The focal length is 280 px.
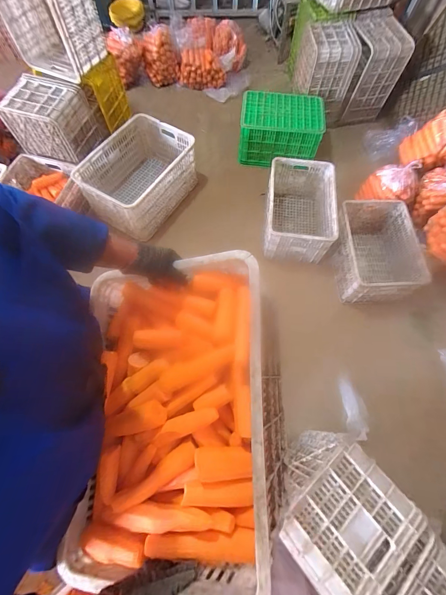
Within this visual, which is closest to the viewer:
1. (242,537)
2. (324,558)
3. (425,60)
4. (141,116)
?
(242,537)

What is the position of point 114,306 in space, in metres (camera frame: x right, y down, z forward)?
(-0.248, 0.018, 0.649)

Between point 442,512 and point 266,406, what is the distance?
127.8 cm

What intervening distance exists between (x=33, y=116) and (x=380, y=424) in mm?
2276

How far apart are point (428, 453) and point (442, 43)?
2.418 metres

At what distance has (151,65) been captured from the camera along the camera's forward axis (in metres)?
2.018

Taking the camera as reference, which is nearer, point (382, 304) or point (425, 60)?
point (382, 304)

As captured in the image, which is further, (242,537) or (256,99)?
(256,99)

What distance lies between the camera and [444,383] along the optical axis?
4.924ft

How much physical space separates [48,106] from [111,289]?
1375 mm

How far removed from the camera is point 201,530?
1.488 feet

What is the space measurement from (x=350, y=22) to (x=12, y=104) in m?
2.003

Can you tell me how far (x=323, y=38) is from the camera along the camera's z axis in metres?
1.555

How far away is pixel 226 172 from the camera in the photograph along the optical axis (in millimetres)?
1907

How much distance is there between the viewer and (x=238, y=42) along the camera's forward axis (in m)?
2.021

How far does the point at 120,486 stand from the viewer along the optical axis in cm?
51.2

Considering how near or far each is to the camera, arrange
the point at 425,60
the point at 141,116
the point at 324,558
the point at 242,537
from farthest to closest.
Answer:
the point at 425,60
the point at 141,116
the point at 324,558
the point at 242,537

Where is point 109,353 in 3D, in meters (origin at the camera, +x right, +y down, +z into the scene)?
(-0.221, 0.108, 0.556)

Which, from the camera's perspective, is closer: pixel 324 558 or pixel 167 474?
pixel 167 474

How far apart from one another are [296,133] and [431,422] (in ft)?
5.626

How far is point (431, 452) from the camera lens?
52.27 inches

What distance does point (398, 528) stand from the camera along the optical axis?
2.583ft

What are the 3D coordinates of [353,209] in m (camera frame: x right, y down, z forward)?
(0.753, -0.510, 1.598)
